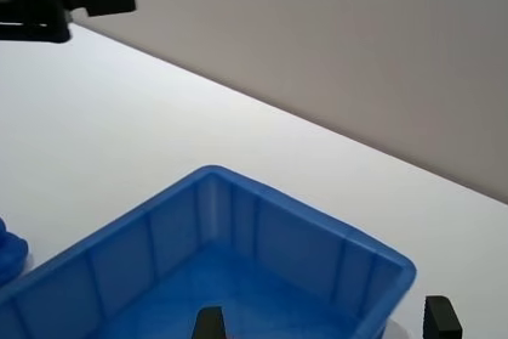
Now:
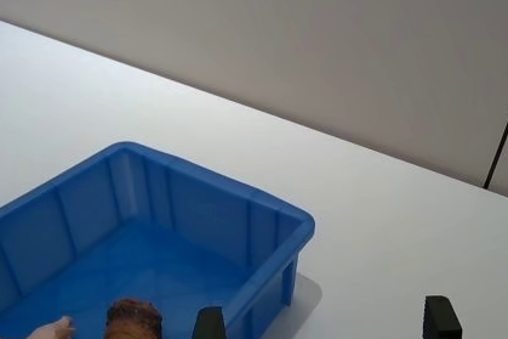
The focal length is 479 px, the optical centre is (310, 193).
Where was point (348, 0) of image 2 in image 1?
[442, 26]
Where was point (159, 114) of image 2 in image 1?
[232, 129]
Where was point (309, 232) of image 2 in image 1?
[411, 280]
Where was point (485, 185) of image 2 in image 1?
out of view
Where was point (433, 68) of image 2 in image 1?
out of view
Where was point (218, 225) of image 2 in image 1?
[305, 259]
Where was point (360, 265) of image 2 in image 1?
hidden
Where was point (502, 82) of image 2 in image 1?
out of view
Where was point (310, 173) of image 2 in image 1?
[389, 202]
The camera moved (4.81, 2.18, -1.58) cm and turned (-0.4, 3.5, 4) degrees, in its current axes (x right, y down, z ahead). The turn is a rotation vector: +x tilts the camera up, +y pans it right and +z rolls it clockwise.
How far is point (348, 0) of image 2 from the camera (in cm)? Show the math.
Match in image 1: (442, 26)
Lens distortion: small
With the camera's turn undone = (442, 26) rotated by (0.4, -3.5, -4) degrees = (399, 17)
Shift in x = 399 − 348 = 51 px
Pixels from centre = 399 − 310 = 89 px
Depth = (focal length × move right − pixels from centre × move ahead) / shift = (479 × 4.81 − 89 × (-1.58)) / 51 = (2303.99 − (-140.62)) / 51 = 2444.61 / 51 = 47.9 cm
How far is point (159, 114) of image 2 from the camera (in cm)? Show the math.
Match in image 1: (232, 129)
Lens distortion: small
With the camera's turn undone = (232, 129) rotated by (0.4, -3.5, -4) degrees = (197, 131)
Shift in x = 197 − 159 = 38 px
Pixels from centre = 197 − 310 = -113 px
Depth = (focal length × move right − pixels from centre × move ahead) / shift = (479 × 4.81 − (-113) × (-1.58)) / 38 = (2303.99 − 178.54) / 38 = 2125.45 / 38 = 55.9 cm
